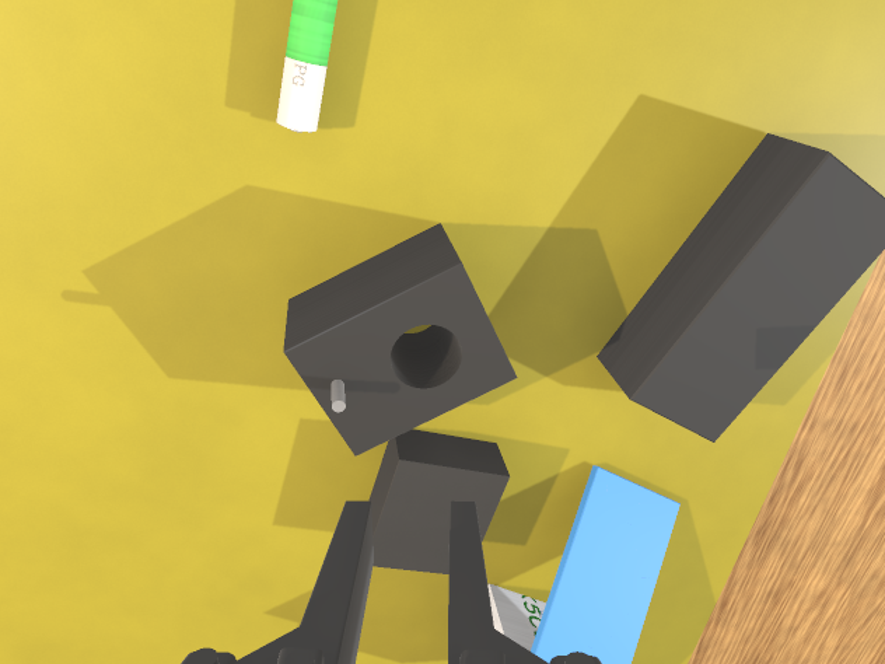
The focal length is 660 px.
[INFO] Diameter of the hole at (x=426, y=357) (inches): 1 inch
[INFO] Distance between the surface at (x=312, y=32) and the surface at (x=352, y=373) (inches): 5 inches
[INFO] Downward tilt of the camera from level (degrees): 62 degrees
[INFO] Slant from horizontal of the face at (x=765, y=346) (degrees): 0 degrees
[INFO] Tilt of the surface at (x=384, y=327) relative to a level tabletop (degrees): 0 degrees
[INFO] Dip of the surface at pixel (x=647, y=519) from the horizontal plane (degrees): 31 degrees
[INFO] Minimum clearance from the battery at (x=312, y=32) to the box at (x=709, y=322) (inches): 6 inches
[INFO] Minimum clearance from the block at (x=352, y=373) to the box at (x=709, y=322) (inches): 2 inches
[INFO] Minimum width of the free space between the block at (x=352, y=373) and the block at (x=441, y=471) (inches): 1 inch
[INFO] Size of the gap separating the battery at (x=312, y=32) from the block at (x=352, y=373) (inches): 2 inches
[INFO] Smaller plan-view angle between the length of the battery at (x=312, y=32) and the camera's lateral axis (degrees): 76 degrees
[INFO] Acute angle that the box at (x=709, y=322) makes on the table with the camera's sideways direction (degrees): 58 degrees
